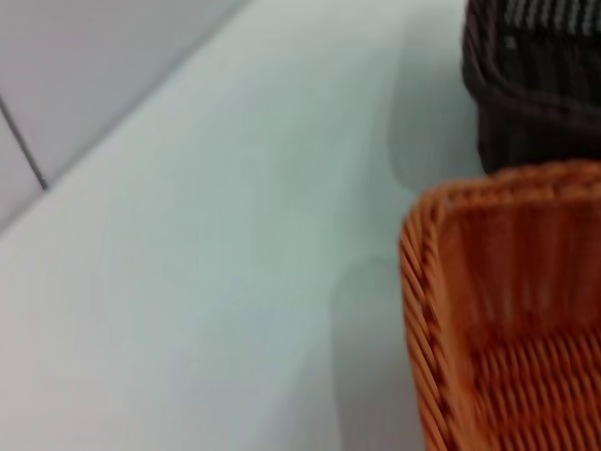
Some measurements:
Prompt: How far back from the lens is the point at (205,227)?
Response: 16.5 inches

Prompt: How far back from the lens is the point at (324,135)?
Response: 18.6 inches

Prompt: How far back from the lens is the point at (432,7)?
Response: 22.7 inches

